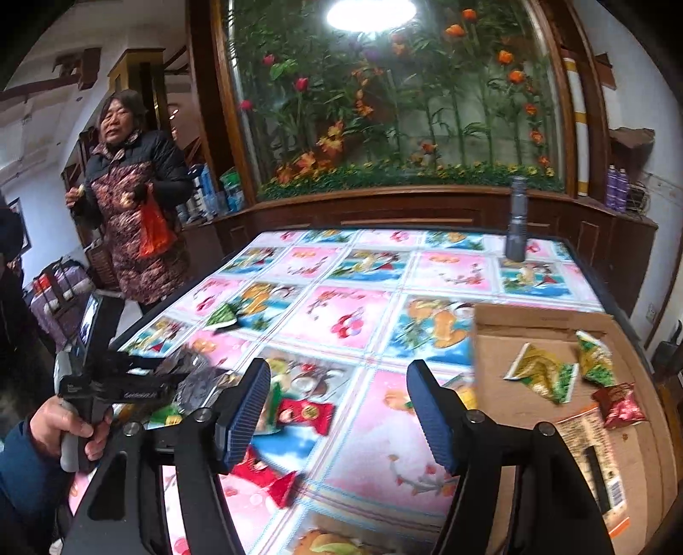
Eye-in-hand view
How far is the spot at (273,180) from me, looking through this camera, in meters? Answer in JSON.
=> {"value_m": 1.428}
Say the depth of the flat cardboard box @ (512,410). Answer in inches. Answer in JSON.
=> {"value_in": 6.4}
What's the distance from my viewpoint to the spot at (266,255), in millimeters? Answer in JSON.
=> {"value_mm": 601}
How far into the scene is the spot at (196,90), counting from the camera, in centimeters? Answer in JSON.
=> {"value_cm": 109.0}
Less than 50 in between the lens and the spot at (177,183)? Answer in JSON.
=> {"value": true}
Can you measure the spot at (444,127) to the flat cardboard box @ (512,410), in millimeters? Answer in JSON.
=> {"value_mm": 1291}
